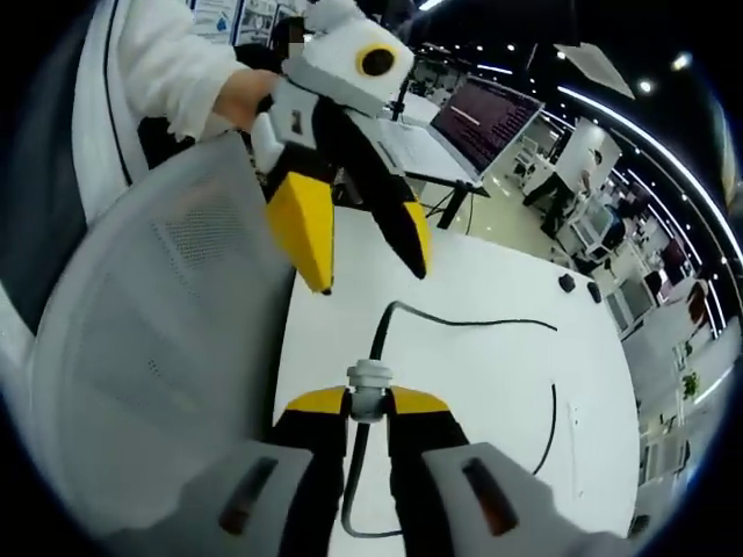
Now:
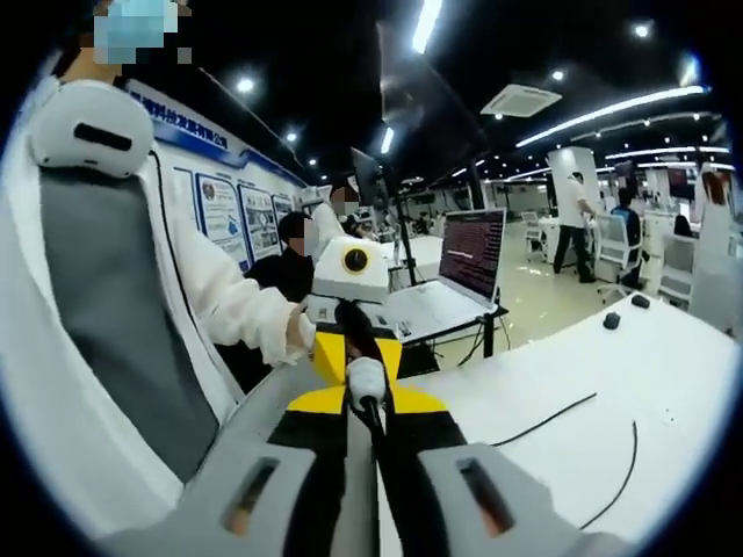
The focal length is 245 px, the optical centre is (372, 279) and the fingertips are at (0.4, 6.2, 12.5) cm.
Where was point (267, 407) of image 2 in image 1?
[162, 193]
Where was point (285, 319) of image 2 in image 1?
[221, 79]
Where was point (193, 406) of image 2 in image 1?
[52, 182]
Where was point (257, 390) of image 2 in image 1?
[158, 170]
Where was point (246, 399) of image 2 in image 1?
[141, 179]
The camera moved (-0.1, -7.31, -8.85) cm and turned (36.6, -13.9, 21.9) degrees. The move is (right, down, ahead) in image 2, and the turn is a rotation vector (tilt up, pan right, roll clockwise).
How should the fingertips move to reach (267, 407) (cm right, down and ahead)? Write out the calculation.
In image 1: (162, 193)
Lens distortion: too large to triangulate
Depth ≈ 27.0 cm
Right of the camera ≈ -13.8 cm
Down from the camera ≈ 16.9 cm
From the fingertips = (right, down, depth) − fingertips = (-13.8, 16.9, 27.0) − (0.4, 6.2, 12.5) = (-14.2, 10.7, 14.5) cm
If I closed now, would that point be between the fingertips? no
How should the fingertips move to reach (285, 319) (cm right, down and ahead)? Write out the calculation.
In image 1: (221, 79)
Lens distortion: too large to triangulate
Depth ≈ 32.1 cm
Right of the camera ≈ -12.1 cm
Down from the camera ≈ 5.5 cm
From the fingertips = (right, down, depth) − fingertips = (-12.1, 5.5, 32.1) − (0.4, 6.2, 12.5) = (-12.5, -0.7, 19.6) cm
If I closed now, would that point be between the fingertips? no
